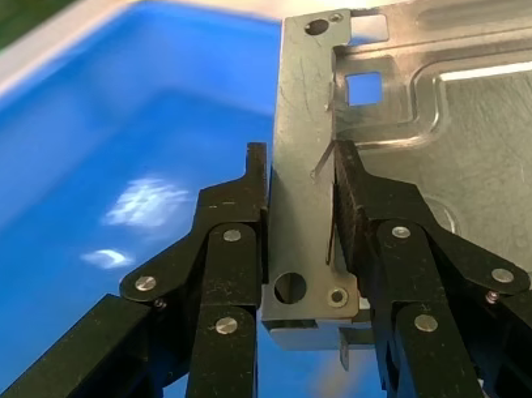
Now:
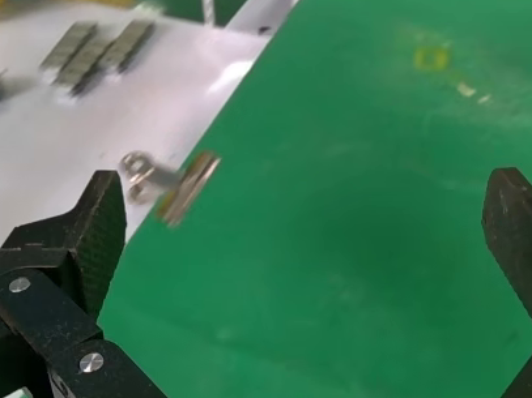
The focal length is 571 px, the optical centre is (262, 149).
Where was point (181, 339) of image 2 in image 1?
out of view
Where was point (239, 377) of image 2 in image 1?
out of view
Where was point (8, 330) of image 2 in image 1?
on the gripper
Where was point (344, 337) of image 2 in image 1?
out of view
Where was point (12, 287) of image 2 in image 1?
on the gripper
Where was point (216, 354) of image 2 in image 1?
out of view
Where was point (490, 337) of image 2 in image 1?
out of view
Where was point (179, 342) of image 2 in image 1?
out of view
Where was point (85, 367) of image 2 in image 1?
on the gripper
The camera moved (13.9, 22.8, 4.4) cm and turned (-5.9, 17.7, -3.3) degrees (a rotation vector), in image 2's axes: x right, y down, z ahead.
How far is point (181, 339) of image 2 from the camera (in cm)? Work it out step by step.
In image 1: out of view, so can't triangulate
Estimated depth ≈ 31.9 cm
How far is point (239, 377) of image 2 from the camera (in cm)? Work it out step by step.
In image 1: out of view, so can't triangulate
Estimated depth ≈ 30.3 cm
